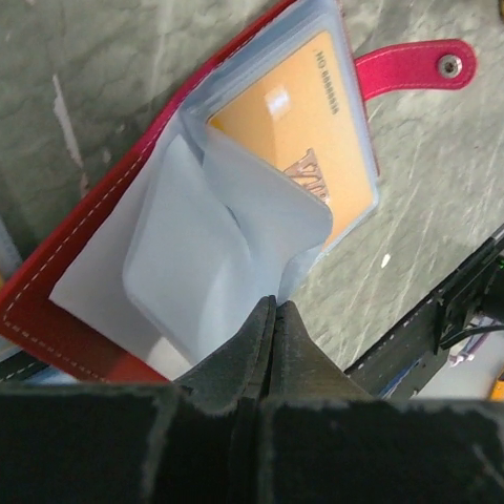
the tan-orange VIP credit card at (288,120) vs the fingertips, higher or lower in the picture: higher
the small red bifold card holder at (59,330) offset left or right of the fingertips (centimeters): 6.1 to the left
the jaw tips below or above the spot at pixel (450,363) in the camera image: above
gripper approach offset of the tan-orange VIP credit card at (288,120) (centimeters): 5.6
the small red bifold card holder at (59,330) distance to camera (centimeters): 12.8
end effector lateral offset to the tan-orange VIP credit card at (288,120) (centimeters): 0.2 to the right
